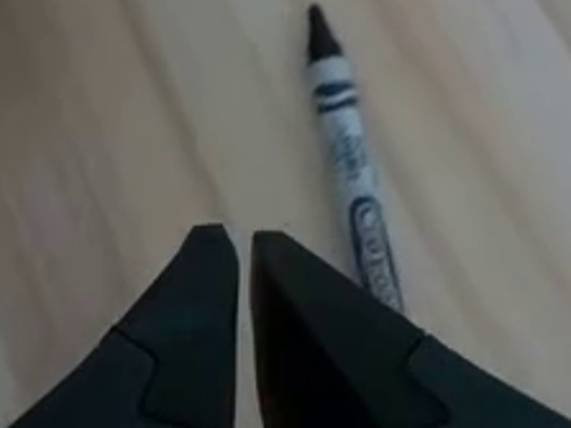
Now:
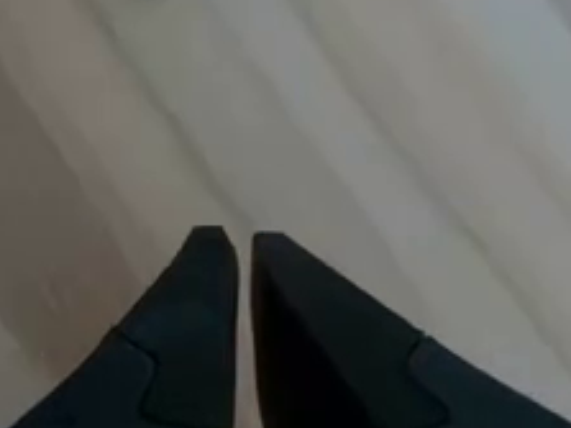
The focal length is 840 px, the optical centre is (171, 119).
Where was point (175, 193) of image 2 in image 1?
out of view
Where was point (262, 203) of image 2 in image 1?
out of view
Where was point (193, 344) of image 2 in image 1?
on the gripper
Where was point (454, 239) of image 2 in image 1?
out of view
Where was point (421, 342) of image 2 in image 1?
on the gripper
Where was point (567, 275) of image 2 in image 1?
out of view
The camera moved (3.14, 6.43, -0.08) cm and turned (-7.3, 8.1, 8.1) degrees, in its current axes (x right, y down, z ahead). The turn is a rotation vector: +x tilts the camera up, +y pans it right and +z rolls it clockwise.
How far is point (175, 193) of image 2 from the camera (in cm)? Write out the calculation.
In image 1: out of view, so can't triangulate
Depth by eye ≈ 16.5 cm
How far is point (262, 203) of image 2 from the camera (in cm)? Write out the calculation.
In image 1: out of view, so can't triangulate
Depth by eye ≈ 16.7 cm
